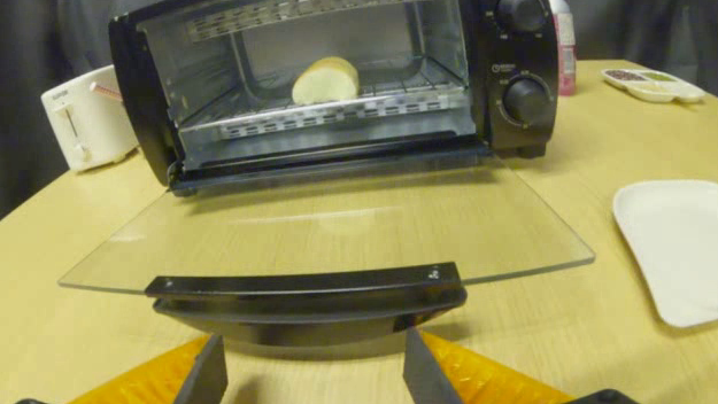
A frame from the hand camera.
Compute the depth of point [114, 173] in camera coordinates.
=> 0.438 meters.
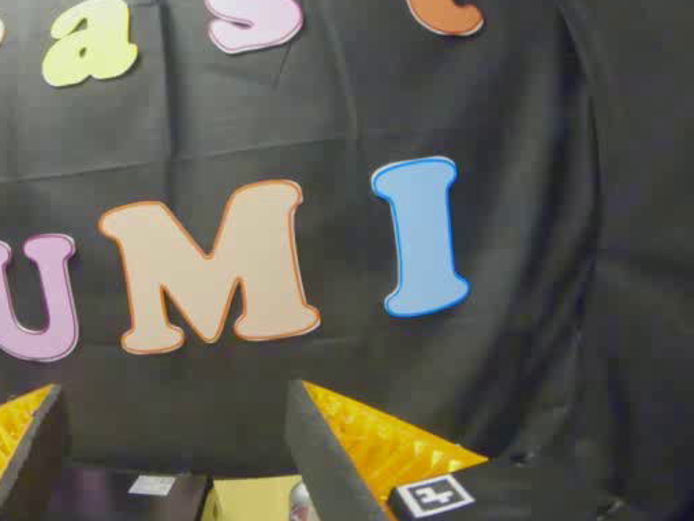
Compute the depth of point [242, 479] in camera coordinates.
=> 0.764 meters.
